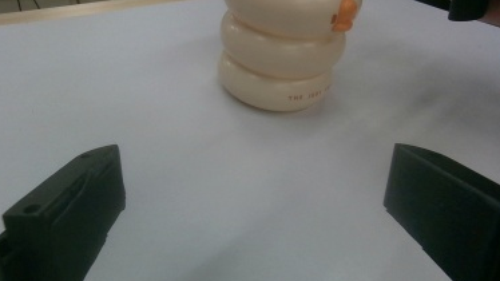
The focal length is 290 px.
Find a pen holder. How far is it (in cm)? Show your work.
Location: (284, 51)
Edges: (223, 44), (345, 44)
Apparent span = 345 - 223 = 122 px
True span: about 9.3 cm
Distance = focal length * true span / apparent span = 290 * 9.3 / 122 = 22.1 cm
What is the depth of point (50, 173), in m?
0.18
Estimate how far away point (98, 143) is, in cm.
20.5
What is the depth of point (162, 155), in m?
0.20
